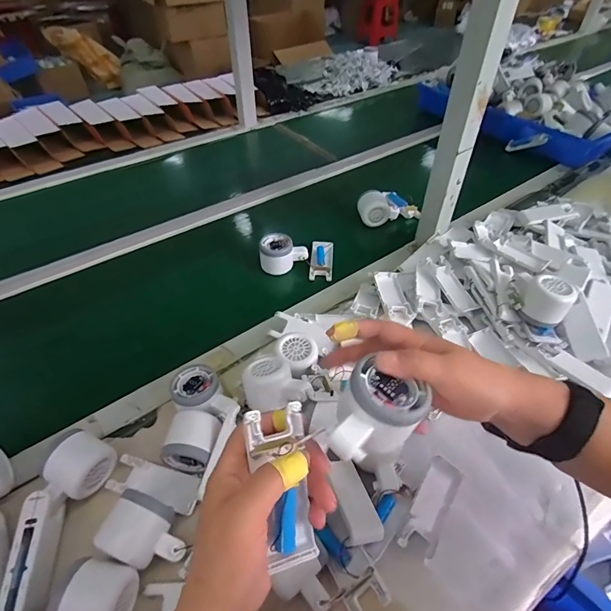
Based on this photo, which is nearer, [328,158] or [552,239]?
[552,239]

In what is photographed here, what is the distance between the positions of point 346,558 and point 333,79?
1.311 m

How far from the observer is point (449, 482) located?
0.424 meters

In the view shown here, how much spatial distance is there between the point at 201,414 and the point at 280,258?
1.063 ft

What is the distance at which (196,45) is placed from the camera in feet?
7.731

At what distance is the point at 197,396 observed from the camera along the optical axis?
456 mm

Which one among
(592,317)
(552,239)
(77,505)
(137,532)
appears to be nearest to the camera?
(137,532)

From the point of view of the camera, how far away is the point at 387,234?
32.41 inches

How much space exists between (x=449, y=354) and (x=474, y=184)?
972 millimetres

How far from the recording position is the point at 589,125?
93.6cm

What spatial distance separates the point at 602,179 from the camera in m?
0.897

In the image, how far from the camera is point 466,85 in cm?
52.3

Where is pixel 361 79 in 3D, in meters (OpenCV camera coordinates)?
(0.179, -0.725, 1.243)

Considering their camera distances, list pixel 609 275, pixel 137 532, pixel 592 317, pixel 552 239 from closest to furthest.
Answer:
pixel 137 532 < pixel 592 317 < pixel 609 275 < pixel 552 239

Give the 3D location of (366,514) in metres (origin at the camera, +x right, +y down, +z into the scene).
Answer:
(0.062, 0.211, 0.391)

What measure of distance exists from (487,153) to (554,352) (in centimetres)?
69.9

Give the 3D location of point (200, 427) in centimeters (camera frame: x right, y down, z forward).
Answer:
(-11.7, 13.5, 43.2)

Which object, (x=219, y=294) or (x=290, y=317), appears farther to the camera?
(x=219, y=294)

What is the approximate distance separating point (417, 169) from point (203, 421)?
24.29 inches

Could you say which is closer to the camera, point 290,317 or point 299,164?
point 290,317

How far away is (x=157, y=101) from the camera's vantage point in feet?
3.381

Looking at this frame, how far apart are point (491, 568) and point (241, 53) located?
3.553 ft

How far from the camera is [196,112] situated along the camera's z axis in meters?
1.061
